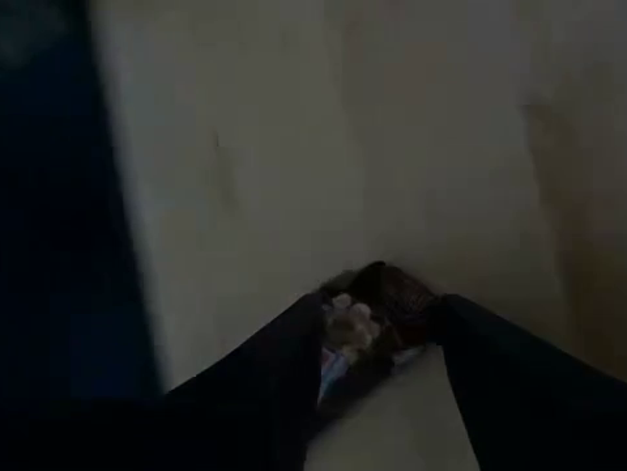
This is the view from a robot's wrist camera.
**farther from camera: point (x=188, y=209) than point (x=423, y=394)? (yes/no)**
yes

**farther from camera: point (x=511, y=117) than point (x=152, y=55)? (yes/no)**
no

**farther from camera: point (x=533, y=185) than point (x=110, y=326)? (yes/no)**
no

**Point (x=418, y=293) is how far from the camera, in millimeters? Tell me briefly.**
111 millimeters, roughly.

**If you stretched a string from point (x=533, y=185) straight to point (x=423, y=394), how long would it be, in millimeters? Tell me briefly.**
~62 millimeters

